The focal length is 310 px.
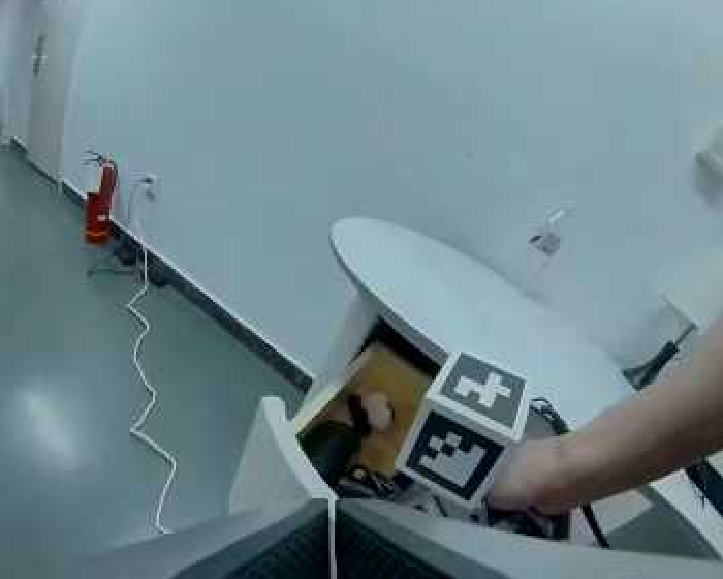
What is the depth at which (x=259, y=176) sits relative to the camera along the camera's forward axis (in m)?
1.001

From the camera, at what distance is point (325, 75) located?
843 millimetres

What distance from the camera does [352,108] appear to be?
83.8cm

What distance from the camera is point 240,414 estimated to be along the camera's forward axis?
912mm

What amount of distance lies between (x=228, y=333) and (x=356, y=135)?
35.15 inches

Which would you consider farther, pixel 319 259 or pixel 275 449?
pixel 319 259

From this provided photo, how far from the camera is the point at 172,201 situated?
119.8 centimetres

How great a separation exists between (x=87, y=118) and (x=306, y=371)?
1930 millimetres

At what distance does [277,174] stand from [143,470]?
0.965 m

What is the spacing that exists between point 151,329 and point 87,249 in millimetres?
743

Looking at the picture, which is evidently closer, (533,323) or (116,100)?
(533,323)

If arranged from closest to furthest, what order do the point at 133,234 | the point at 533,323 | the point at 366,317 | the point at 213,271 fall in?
the point at 366,317, the point at 533,323, the point at 213,271, the point at 133,234

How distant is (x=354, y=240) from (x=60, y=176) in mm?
2480

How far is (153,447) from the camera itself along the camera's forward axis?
0.683m

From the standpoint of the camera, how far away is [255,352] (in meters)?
1.175

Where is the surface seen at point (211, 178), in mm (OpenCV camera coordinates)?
(-545, -431, 1085)

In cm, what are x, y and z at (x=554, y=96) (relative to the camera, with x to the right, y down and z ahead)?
(45.1, -46.5, 64.6)

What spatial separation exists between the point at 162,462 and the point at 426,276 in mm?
823

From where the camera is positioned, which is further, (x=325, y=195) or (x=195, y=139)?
(x=195, y=139)

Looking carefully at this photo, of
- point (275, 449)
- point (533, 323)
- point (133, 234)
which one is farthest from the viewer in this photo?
point (133, 234)

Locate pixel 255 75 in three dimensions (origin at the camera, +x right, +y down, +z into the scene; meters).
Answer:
(-0.328, -0.720, 0.926)

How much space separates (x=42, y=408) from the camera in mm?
591

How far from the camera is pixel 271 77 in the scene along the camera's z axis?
2.968ft
